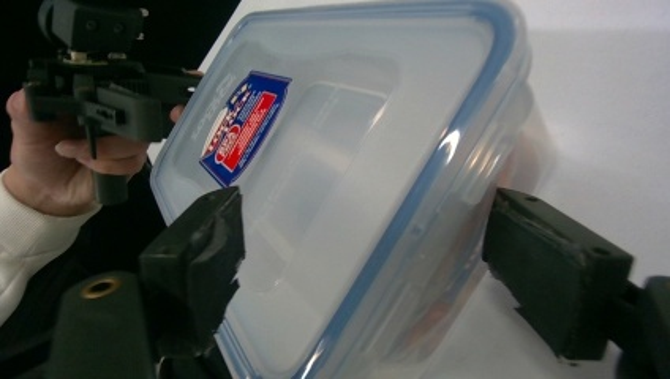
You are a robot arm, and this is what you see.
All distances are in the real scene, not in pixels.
dist the point at column 602, row 324 to the point at column 572, row 179:
73 mm
dist the point at column 250, row 89 to the point at column 285, row 86:
28 mm
dist the point at column 236, row 202 to the point at column 375, row 109:
49 mm
larger camera distance the point at column 602, row 324 or the point at column 375, row 109:
the point at column 375, row 109
proximity winner the point at column 236, row 202 vs the point at column 179, row 202:
the point at column 236, row 202
depth at the point at column 572, row 179:
123 mm
camera depth of the point at column 250, row 89:
162 mm
depth of the point at column 285, row 86:
142 mm
